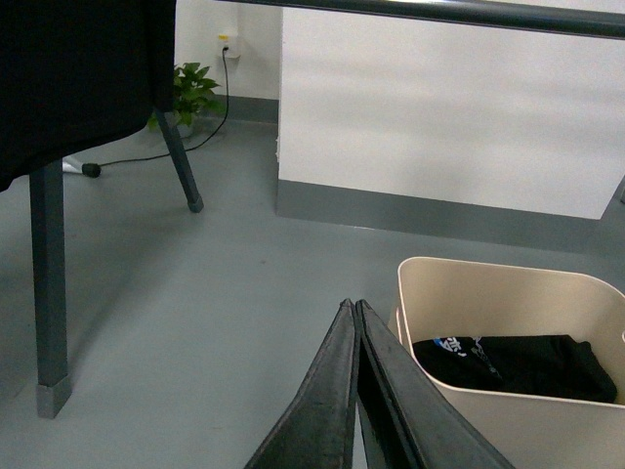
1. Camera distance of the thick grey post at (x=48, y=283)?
55.8 centimeters
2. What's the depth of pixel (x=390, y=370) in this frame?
7.3 centimeters
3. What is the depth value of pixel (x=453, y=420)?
6.2 centimeters
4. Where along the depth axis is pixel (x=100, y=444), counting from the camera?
59.6 centimeters
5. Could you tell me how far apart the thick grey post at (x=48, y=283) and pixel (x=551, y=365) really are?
81.3 centimeters
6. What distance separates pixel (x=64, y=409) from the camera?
63.6 centimeters
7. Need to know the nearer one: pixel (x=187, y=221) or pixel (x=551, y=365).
Pixel (x=551, y=365)
